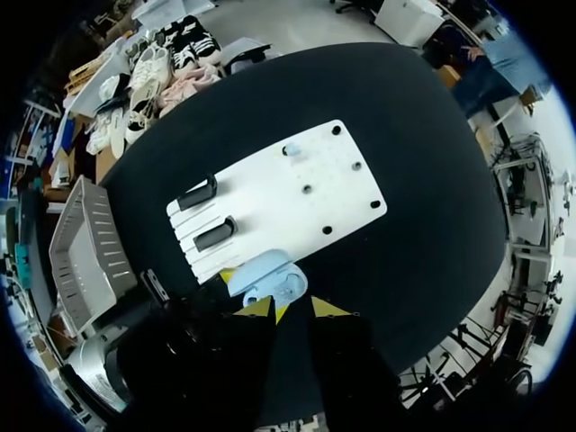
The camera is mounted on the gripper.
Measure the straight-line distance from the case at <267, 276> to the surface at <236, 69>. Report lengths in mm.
1153 mm
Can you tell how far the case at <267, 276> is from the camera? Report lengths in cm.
12 cm
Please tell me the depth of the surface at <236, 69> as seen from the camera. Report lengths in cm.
76 cm
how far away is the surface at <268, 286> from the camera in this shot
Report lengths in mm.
125 mm
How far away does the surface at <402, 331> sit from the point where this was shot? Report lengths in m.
0.27 m
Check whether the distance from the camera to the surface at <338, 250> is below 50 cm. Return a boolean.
True
